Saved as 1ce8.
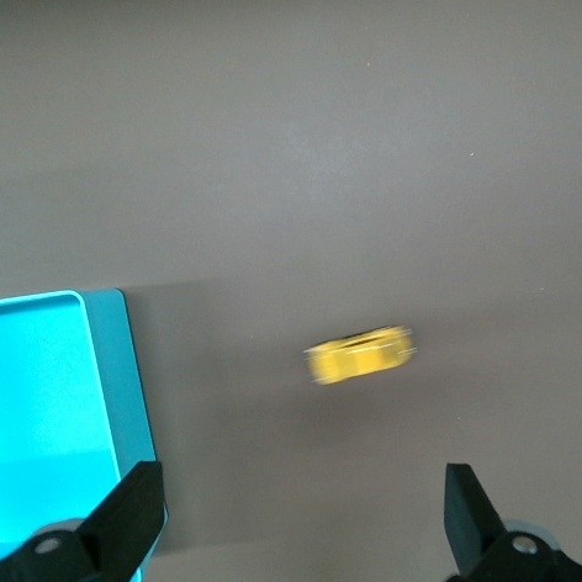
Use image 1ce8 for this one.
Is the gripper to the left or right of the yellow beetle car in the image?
Left.
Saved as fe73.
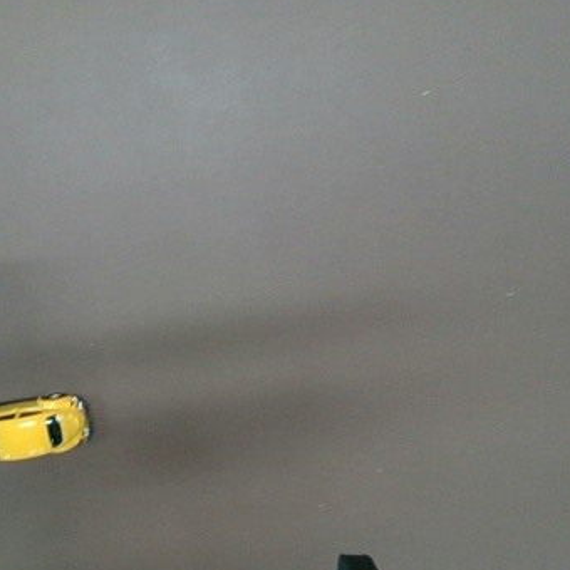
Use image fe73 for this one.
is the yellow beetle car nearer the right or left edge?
Left.
